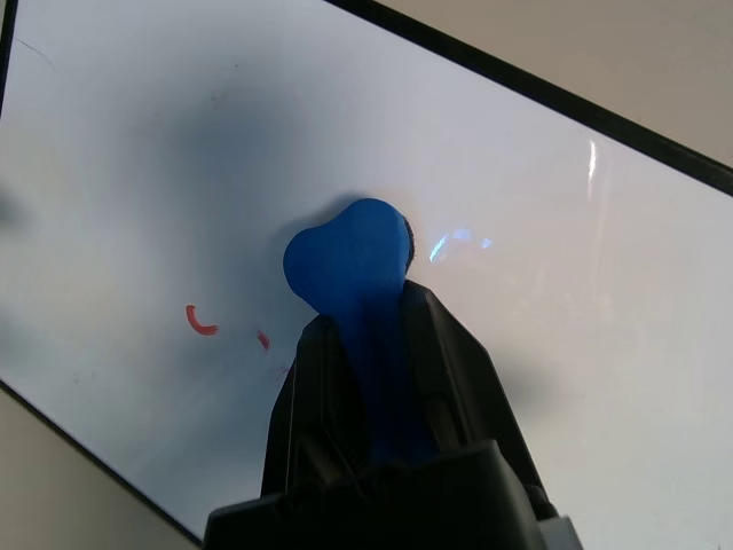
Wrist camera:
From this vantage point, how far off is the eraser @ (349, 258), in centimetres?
~12.2 cm.
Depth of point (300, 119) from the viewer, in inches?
~6.0 in.
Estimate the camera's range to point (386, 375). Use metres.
~0.114 m.
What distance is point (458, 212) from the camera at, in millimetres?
~146 mm.
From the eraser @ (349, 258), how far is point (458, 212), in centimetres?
~4.5 cm.
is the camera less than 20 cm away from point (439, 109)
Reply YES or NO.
YES.
